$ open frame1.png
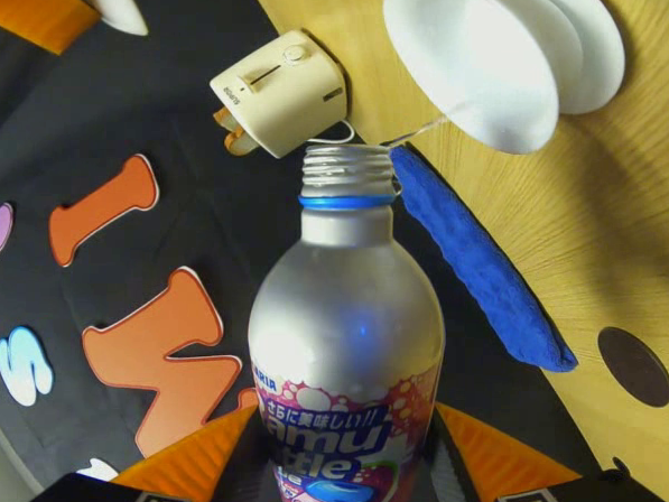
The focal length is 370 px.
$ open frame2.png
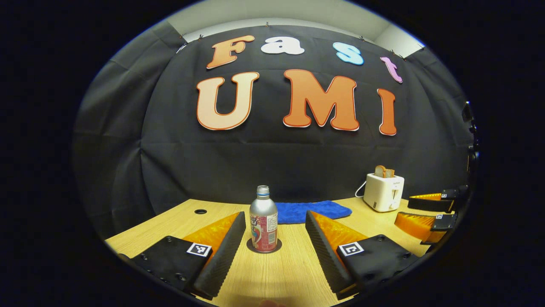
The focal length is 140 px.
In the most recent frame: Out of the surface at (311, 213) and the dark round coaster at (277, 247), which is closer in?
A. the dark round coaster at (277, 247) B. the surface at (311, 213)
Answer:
B
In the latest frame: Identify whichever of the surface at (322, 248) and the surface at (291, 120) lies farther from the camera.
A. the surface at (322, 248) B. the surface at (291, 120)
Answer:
B
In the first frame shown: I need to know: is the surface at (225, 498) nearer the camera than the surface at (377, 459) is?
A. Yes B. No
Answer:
A
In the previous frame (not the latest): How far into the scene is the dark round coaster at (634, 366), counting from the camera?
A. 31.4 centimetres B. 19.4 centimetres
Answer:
B
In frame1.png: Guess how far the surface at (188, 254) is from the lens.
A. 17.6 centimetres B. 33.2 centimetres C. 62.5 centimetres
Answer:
C
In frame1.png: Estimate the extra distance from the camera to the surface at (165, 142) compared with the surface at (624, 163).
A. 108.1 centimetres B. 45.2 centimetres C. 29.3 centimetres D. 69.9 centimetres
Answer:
B
